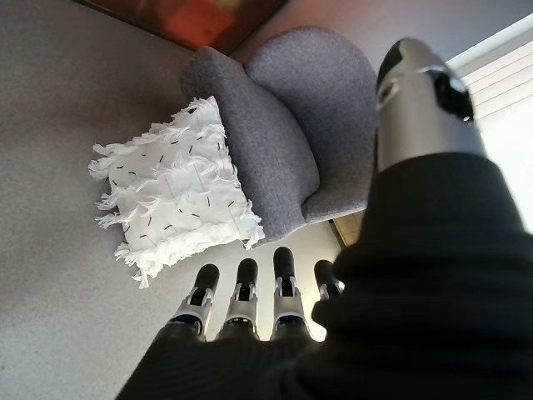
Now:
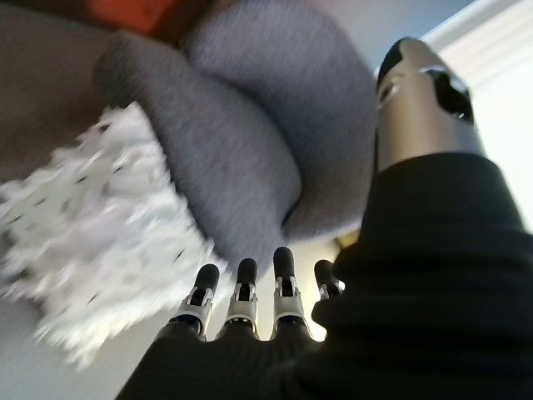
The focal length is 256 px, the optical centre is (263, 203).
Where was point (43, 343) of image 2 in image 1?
[122, 260]
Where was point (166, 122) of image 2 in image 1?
[229, 112]
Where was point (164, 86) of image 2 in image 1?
[230, 87]
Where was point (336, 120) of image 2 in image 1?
[354, 130]
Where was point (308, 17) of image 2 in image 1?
[340, 46]
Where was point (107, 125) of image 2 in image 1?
[194, 109]
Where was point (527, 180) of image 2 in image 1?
[529, 208]
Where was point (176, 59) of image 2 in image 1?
[237, 69]
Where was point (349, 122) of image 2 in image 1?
[365, 132]
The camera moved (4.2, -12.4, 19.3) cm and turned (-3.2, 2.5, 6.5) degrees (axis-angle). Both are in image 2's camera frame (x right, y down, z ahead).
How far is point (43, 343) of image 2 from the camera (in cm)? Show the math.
In image 1: (122, 260)
Lens distortion: small
Corrected for the turn = (122, 260) rotated by (3.2, -2.5, -6.5) degrees = (116, 263)
Disparity in y = 263 − 343 = -80 px
Pixels from centre = 263 − 203 = 60 px
Depth = (focal length × move down − pixels from centre × move ahead) ÷ disparity = (256 × (-12.4) − 60 × 19.3) ÷ (-80) = (-3174.4 − 1158) ÷ (-80) = -4332.4 ÷ (-80) = 54.2 cm
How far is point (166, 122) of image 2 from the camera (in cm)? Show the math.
In image 1: (229, 112)
Lens distortion: small
Corrected for the turn = (229, 112) rotated by (3.2, -2.5, -6.5) degrees = (205, 100)
Disparity in x = 205 − 166 = 39 px
Pixels from centre = 205 − 263 = -58 px
Depth = (focal length × move right − pixels from centre × move ahead) ÷ disparity = (256 × 4.2 − (-58) × 19.3) ÷ 39 = (1075.2 − (-1119.4)) ÷ 39 = 2194.6 ÷ 39 = 56.3 cm
